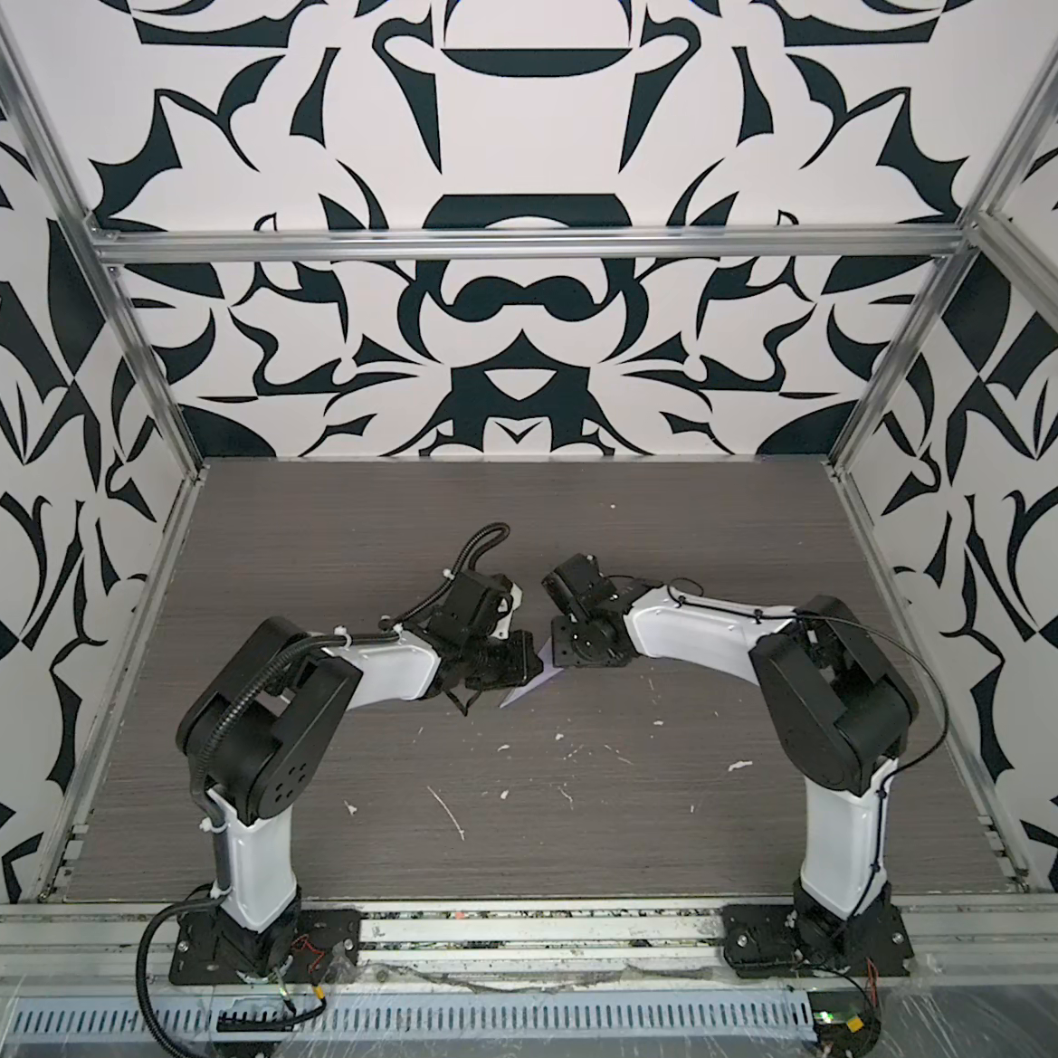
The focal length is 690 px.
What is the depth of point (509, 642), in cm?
87.1
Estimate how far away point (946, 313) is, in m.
1.025
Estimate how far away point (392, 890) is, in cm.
79.4
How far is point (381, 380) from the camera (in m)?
1.157
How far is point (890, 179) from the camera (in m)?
0.906
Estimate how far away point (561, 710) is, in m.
0.939
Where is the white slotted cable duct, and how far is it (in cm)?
(43, 1021), 71.0 cm
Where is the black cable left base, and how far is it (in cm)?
(211, 890), 58.9 cm
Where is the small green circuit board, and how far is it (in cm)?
(848, 1024), 71.6 cm
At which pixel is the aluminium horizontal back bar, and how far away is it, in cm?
(110, 244), 94.0 cm
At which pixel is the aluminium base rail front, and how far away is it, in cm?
(1043, 948), 77.4 cm
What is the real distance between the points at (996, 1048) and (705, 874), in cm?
30.9
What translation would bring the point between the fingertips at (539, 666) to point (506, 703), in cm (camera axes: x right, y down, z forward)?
-4.7, 4.7, -1.8
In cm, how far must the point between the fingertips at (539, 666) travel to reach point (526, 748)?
11.3
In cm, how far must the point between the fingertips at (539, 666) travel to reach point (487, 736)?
11.9
